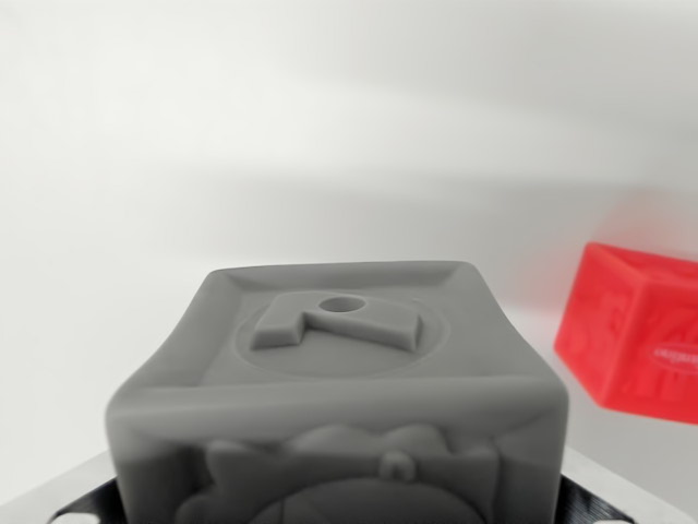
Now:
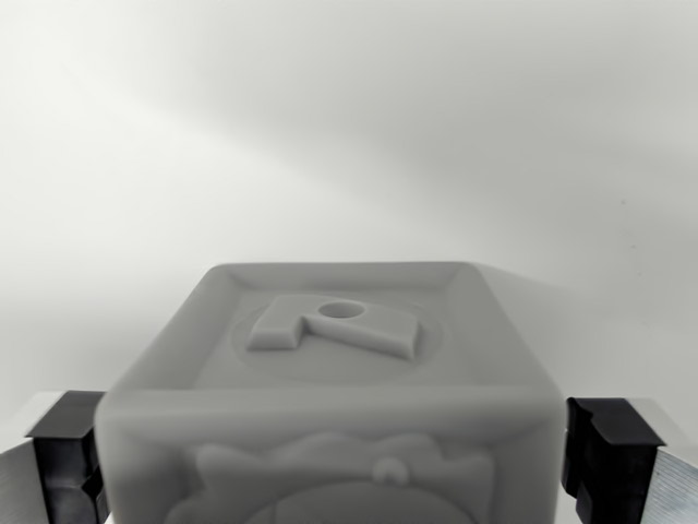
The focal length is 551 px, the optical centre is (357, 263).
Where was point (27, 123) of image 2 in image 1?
out of view
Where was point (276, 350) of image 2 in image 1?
moved
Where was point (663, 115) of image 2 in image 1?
out of view
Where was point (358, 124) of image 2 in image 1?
out of view
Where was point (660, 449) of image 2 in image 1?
out of view
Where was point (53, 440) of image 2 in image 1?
out of view
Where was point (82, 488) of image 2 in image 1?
out of view
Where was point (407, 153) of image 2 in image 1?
out of view
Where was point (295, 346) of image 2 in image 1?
moved
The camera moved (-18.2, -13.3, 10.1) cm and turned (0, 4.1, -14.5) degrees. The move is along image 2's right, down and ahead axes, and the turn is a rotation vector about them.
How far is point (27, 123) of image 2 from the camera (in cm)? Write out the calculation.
In image 1: out of view, so can't triangulate
Estimated depth ≈ 10.9 cm
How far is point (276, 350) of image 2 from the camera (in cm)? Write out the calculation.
In image 1: it moved, so can't triangulate
Estimated depth ≈ 8.5 cm
